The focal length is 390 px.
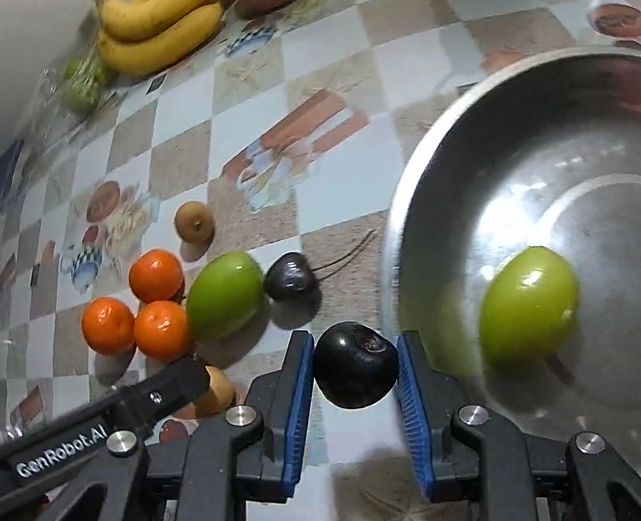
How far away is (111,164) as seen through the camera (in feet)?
1.10

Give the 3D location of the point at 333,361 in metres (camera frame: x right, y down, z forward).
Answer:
(0.004, 0.031, 0.115)

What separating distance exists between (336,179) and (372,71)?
8.3cm

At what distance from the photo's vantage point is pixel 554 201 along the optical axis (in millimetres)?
166

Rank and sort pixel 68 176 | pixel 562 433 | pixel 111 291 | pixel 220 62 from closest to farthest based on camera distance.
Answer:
pixel 562 433 < pixel 111 291 < pixel 220 62 < pixel 68 176

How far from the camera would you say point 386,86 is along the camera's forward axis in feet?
0.74

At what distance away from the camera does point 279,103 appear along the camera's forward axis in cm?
26.1

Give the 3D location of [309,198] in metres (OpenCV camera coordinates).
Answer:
(-0.006, -0.036, 0.225)

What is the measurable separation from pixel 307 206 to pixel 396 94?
88 mm

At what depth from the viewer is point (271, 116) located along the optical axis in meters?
0.26

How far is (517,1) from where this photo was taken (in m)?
0.21

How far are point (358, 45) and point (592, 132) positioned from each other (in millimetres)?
170

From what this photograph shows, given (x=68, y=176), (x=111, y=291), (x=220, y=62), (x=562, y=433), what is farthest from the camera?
(x=68, y=176)

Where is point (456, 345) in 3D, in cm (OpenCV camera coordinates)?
(5.9, 3.8, 16.2)

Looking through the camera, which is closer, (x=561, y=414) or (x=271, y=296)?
(x=561, y=414)

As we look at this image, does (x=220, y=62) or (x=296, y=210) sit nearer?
(x=296, y=210)

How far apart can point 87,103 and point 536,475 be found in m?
0.53

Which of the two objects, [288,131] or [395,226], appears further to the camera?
[288,131]

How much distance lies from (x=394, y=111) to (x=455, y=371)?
15.0cm

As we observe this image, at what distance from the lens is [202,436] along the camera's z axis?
75 millimetres

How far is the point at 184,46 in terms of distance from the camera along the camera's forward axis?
33.0 centimetres

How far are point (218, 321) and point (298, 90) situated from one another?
0.17 metres

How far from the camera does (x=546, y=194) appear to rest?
16.8 cm
